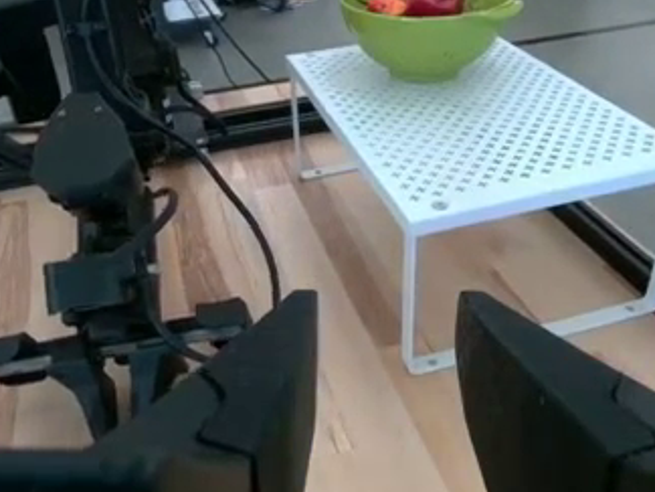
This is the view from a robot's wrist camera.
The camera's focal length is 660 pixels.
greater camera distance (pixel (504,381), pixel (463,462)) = pixel (463,462)
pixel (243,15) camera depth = 383.3 cm
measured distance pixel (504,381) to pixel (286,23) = 384.6 cm
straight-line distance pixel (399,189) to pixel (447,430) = 16.2 cm
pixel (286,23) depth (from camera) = 369.4 cm
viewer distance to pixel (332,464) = 42.4 cm
